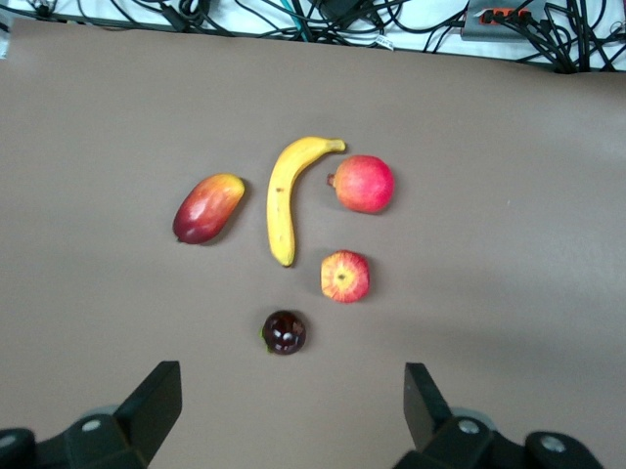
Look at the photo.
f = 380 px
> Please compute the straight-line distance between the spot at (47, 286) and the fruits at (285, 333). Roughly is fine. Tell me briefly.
About 41 cm, straight-line.
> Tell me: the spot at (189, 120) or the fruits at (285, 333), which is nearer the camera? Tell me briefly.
The fruits at (285, 333) is in front.
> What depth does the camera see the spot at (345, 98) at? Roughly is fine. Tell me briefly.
55 cm or so.
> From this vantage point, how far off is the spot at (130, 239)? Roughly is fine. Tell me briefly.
About 59 cm.
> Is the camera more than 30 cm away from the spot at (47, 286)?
Yes.
